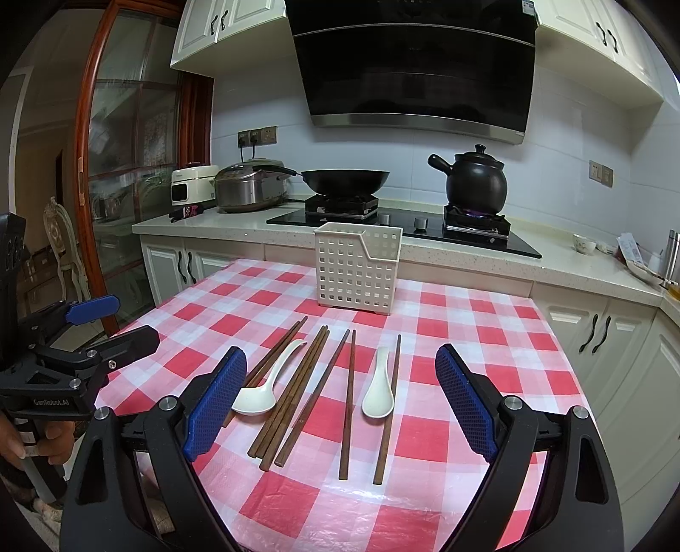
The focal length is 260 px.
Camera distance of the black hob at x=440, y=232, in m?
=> 0.678
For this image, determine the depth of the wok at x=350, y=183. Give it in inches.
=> 30.8
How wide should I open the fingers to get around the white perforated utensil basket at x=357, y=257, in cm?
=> 14.2
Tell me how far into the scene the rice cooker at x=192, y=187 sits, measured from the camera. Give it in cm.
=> 104.4
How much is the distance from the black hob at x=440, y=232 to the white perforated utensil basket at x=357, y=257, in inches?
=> 13.8
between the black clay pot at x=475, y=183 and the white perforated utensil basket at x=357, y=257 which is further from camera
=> black clay pot
